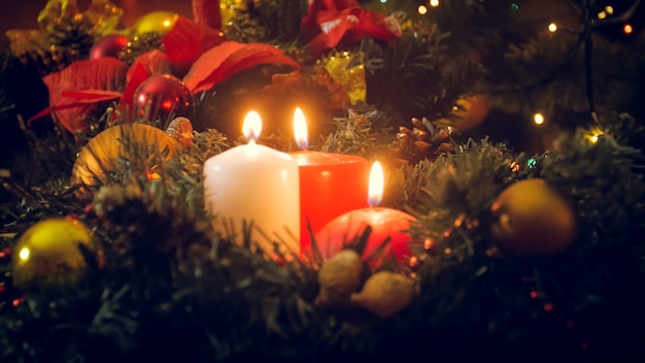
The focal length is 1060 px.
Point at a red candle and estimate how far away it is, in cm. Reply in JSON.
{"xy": [326, 184], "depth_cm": 71.1}
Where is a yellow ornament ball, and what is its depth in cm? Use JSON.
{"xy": [117, 149], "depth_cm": 74.6}
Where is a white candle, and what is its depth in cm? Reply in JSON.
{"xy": [255, 192], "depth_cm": 65.1}
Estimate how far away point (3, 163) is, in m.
0.948
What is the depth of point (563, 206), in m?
0.596
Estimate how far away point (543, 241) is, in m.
0.594
